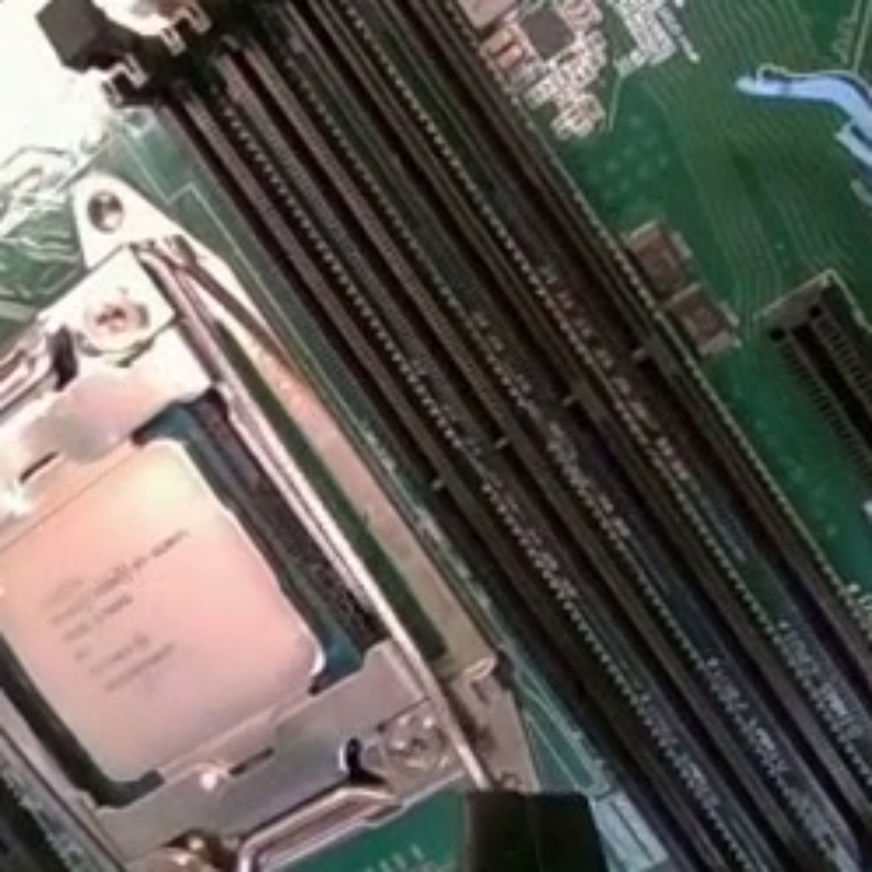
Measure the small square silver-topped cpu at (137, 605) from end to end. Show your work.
Actual span ~ 3.9 cm
Opposite edges: (64, 506), (231, 731)
Span in pixels = sqrt((231 - 64)**2 + (731 - 506)**2) = 280 px
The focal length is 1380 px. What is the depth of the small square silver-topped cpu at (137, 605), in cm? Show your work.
Distance from the camera = focal length * actual span / span in pixels = 1380 * 3.9 / 280 = 19.2 cm
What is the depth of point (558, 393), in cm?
16.8
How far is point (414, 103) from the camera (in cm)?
16.6
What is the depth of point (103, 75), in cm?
17.8
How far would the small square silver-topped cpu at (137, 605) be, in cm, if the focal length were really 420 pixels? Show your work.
Distance from the camera = focal length * actual span / span in pixels = 420 * 3.9 / 280 = 5.8 cm
